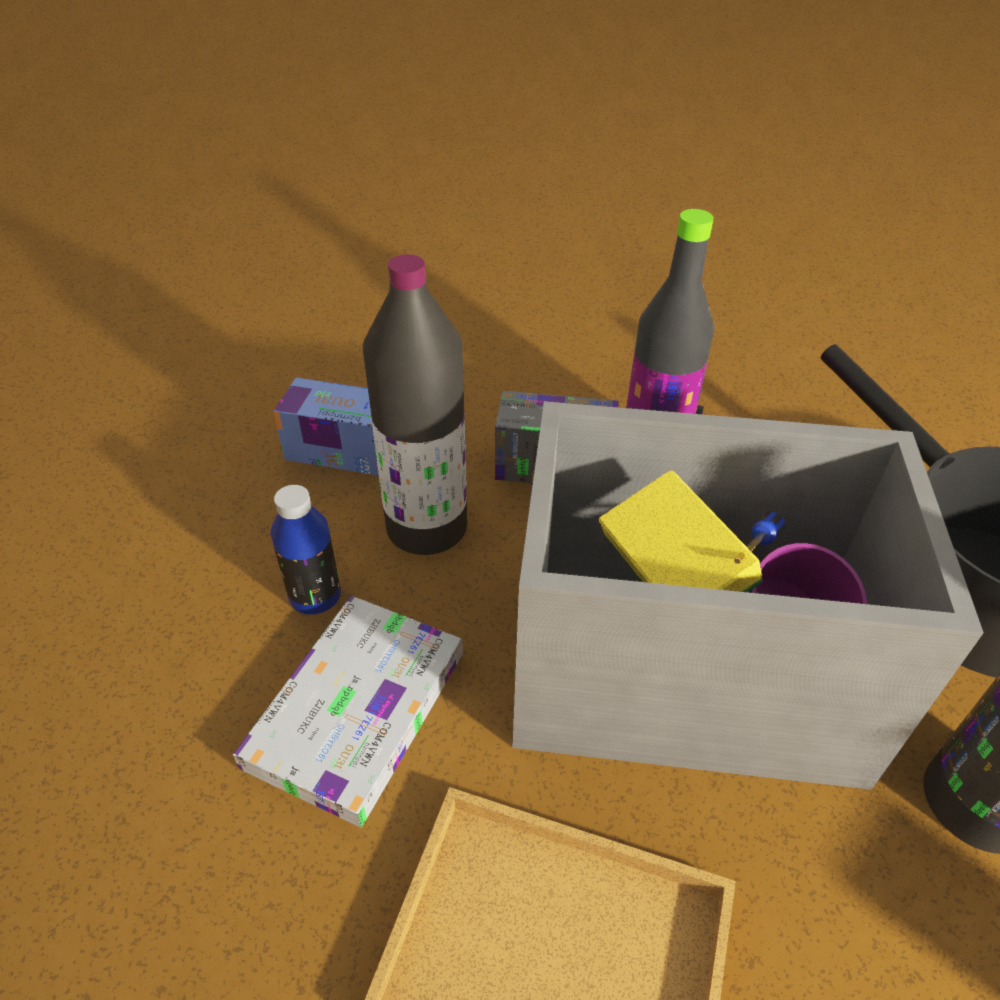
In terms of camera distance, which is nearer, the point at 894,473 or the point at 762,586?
the point at 894,473

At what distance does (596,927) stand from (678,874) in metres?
0.072

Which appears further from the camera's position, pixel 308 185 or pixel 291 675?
pixel 308 185

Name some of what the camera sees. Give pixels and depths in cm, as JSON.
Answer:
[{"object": "box", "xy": [327, 426], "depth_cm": 91.2}, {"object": "screwdriver", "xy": [764, 532], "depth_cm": 66.3}]

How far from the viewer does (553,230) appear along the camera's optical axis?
1368 mm

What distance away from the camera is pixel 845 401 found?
1054 mm

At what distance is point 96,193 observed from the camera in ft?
4.751

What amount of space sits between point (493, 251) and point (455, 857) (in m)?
0.953

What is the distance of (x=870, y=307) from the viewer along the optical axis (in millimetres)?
1210

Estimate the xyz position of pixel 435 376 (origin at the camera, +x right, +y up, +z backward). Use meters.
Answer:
(-0.055, 0.106, -0.709)

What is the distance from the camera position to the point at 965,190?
148.8 cm

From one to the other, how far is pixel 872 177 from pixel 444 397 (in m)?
1.192

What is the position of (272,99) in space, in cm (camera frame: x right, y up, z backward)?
(-48.6, 85.6, -177.0)

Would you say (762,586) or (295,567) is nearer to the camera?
(762,586)

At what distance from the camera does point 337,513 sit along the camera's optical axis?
906 mm

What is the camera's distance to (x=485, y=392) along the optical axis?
3.478 ft

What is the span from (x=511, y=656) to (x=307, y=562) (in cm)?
20.8

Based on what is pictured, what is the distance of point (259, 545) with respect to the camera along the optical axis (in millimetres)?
872
